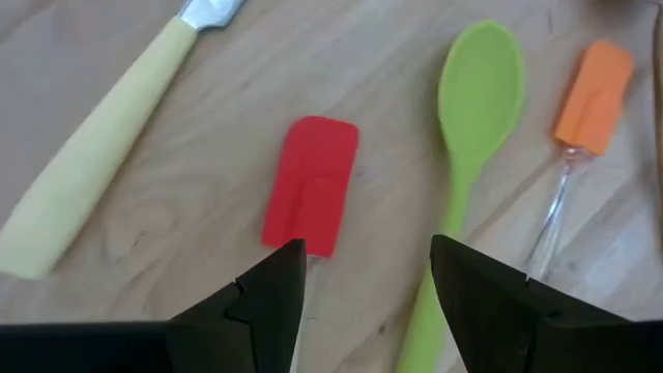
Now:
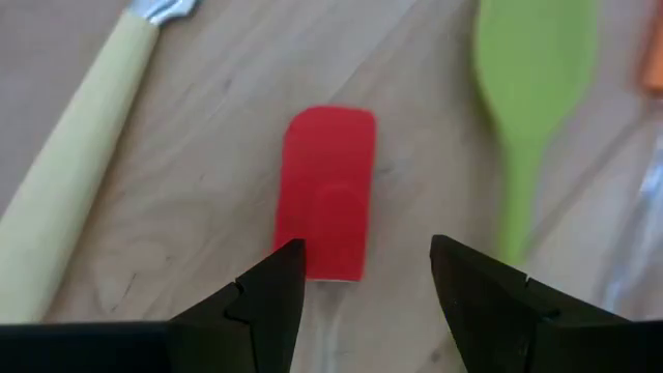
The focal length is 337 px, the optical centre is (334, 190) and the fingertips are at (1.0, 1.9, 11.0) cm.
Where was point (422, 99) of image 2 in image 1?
[395, 123]
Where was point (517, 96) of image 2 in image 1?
[464, 131]
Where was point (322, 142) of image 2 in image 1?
[315, 144]
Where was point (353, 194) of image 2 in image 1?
[334, 189]
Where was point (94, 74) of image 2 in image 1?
[141, 61]
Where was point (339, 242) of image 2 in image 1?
[319, 223]
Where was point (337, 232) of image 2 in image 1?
[318, 215]
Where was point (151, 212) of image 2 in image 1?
[165, 182]
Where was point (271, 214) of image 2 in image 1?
[265, 197]
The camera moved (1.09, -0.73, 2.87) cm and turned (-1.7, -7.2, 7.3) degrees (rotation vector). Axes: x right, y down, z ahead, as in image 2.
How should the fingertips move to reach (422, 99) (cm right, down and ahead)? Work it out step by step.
In image 1: (395, 123)
Lens distortion: small
Corrected for the turn = (395, 123) rotated by (1.7, 7.2, -7.3) degrees = (430, 100)
Disparity in x = 430 - 422 = 8 px, too small to triangulate
Depth ≈ 11.9 cm
Right of the camera = (x - centre x) * depth / focal length = (422 - 334) * 11.9 / 337 = 3.1 cm
Down from the camera = (y - centre y) * depth / focal length = (99 - 190) * 11.9 / 337 = -3.2 cm
Offset = (right, down, depth) - fingertips = (3.1, -3.2, 11.9) - (1.0, 1.9, 11.0) = (2.1, -5.1, 0.9) cm
Between the fingers? no
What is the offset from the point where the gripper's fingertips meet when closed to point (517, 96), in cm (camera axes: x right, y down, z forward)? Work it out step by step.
In image 1: (464, 131)
Lens distortion: small
Corrected for the turn = (464, 131) rotated by (1.7, 7.2, -7.3) degrees = (506, 97)
Disparity in x = 506 - 517 = -11 px
Pixels from centre = 506 - 334 = 172 px
Depth = (focal length * move right - pixels from centre * move ahead) / disparity = (337 * 1.09 - 172 * 2.87) / (-11) = (367.33 - 493.64) / (-11) = -126.31 / (-11) = 11.5 cm
Right of the camera = (x - centre x) * depth / focal length = (517 - 334) * 11.5 / 337 = 6.2 cm
Down from the camera = (y - centre y) * depth / focal length = (96 - 190) * 11.5 / 337 = -3.2 cm
Offset = (right, down, depth) - fingertips = (6.2, -3.2, 11.5) - (1.0, 1.9, 11.0) = (5.2, -5.1, 0.5) cm
Between the fingers? no
